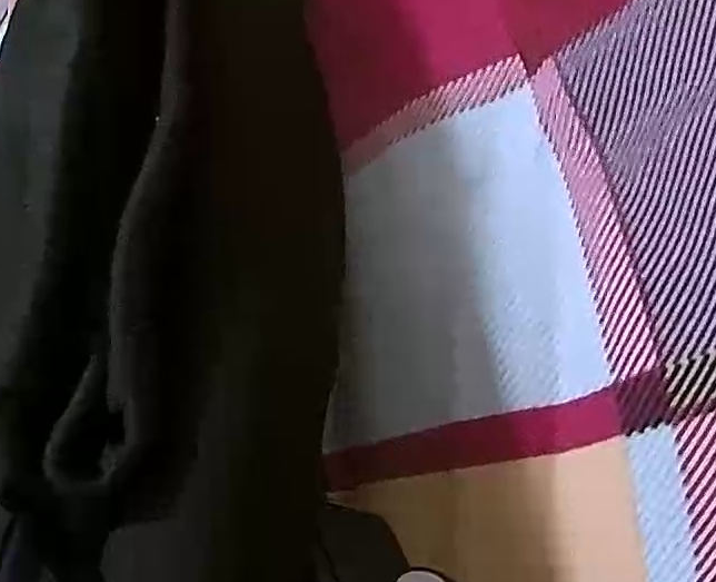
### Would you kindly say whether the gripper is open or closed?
Can't tell; it isn't clearly visible.

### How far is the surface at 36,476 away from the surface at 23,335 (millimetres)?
Straight line: 20 mm.

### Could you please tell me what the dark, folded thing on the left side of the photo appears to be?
It appears to be a piece of black fabric or clothing.

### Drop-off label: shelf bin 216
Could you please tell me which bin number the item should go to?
Bin 216

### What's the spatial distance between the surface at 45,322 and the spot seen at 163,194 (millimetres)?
It comes to 25 mm.

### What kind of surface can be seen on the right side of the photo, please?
A multicoloured checked cloth

